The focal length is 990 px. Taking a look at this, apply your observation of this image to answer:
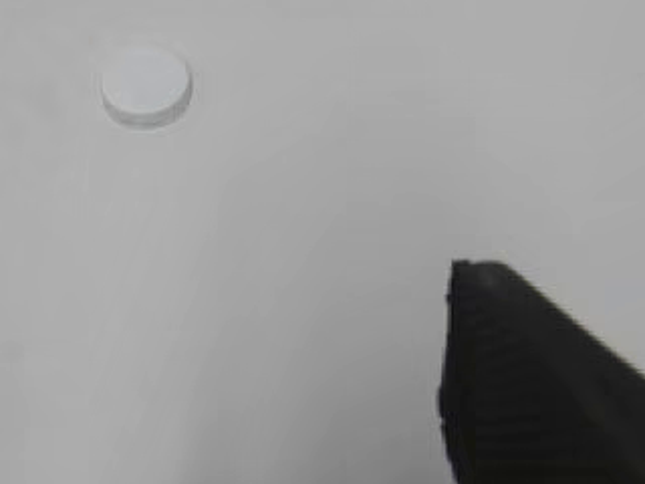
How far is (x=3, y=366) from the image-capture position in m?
0.359

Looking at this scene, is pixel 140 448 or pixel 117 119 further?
pixel 117 119

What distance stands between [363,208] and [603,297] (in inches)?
3.77

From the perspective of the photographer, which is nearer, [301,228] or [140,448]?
[140,448]

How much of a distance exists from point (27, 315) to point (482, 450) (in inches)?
11.28

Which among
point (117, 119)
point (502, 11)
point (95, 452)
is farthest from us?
point (502, 11)

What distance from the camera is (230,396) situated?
1.186ft

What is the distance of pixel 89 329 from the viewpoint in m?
0.369

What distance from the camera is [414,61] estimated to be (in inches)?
17.56

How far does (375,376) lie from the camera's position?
37.1 centimetres

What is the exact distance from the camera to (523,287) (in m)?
0.115

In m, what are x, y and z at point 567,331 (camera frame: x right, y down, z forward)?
(0.024, 0.009, 0.104)

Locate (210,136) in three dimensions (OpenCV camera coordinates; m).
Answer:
(-0.047, -0.045, 0.417)

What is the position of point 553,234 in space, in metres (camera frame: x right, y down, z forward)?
(0.091, -0.004, 0.407)

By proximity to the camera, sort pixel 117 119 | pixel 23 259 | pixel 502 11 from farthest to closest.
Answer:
pixel 502 11, pixel 117 119, pixel 23 259

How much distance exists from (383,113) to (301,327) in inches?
4.26

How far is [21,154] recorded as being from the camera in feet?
1.328

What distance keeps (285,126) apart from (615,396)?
13.34 inches

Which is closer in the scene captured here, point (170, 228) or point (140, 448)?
point (140, 448)

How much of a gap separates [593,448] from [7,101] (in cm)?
37.6

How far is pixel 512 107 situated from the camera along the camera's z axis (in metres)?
0.437

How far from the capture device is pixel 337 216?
40.3 cm
